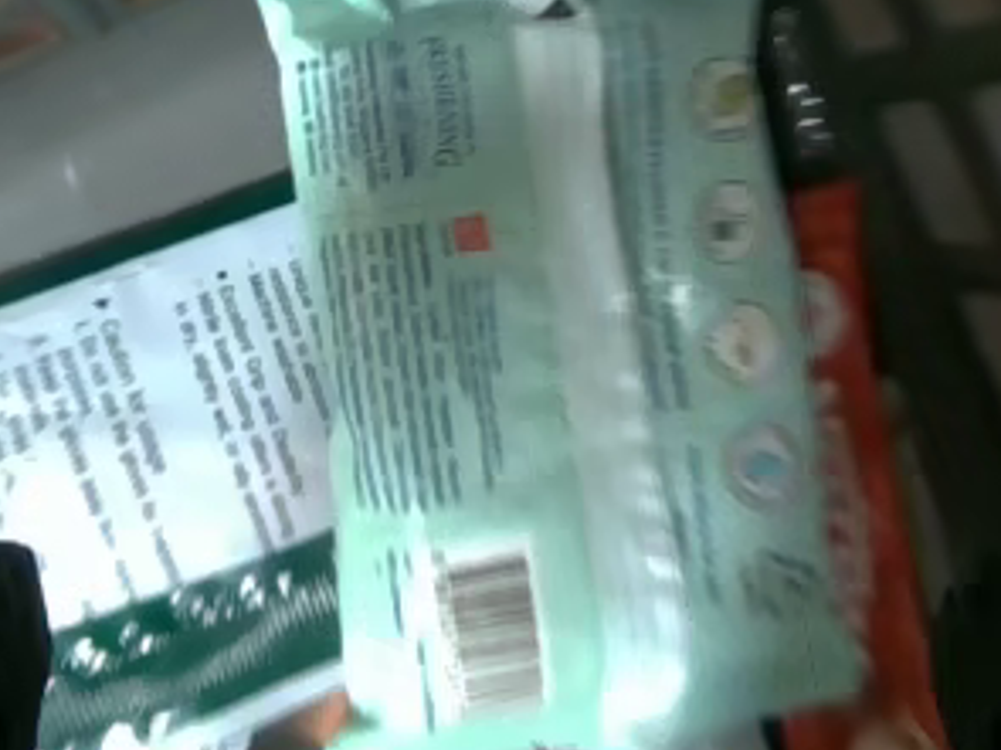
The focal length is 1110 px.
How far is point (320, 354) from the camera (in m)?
0.181
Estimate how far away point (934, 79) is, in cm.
17.5
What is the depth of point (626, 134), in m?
0.180
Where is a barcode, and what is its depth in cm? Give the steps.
Location: (486, 588)
Endpoints: (481, 559), (503, 710)
Size in the image = sqrt((503 - 481)^2 + (710 - 559)^2) = 153 px
True size ≈ 2.3 cm
Depth = focal length * true size / size in the image = 1110 * 2.3 / 153 = 16.7 cm
